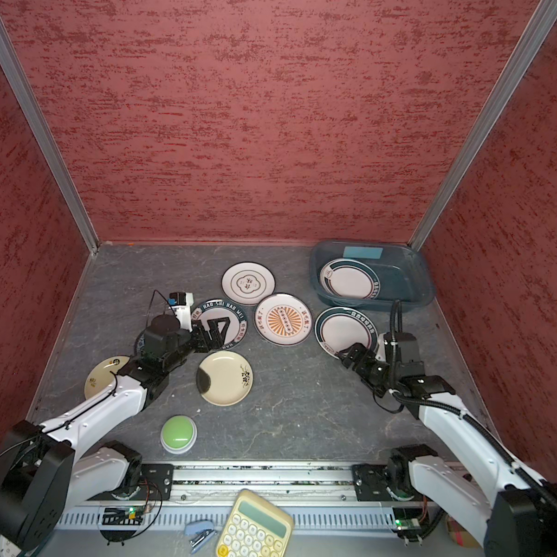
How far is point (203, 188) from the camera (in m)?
1.094
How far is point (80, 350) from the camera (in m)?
0.970
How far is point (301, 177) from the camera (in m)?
1.061
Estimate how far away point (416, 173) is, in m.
1.065
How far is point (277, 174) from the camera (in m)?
1.051
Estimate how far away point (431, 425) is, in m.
0.576
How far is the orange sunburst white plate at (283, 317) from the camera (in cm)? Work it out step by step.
Edges: (254, 317), (312, 317)
True size ~ 17.8 cm
Size in pixels = 312 - 254 = 58 px
Focal length ~ 340 px
Distance = focal length * true size / size in pixels = 340 * 17.8 / 58 = 104.3 cm
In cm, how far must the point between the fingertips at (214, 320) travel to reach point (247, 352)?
18.1
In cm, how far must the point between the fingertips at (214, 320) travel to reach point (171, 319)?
18.9
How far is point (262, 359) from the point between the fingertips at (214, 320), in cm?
20.8
